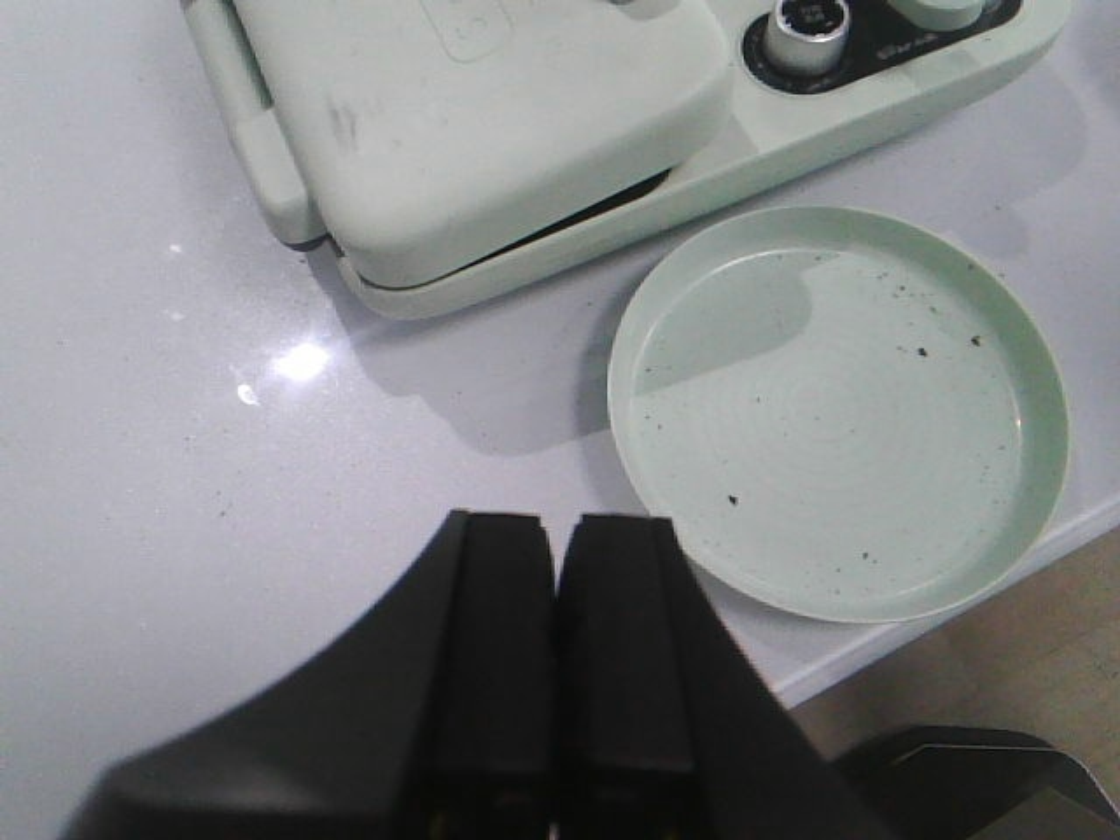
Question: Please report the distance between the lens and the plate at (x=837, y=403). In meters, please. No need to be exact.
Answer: about 0.37 m

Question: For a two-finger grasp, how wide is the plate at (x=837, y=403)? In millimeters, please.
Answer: about 184 mm

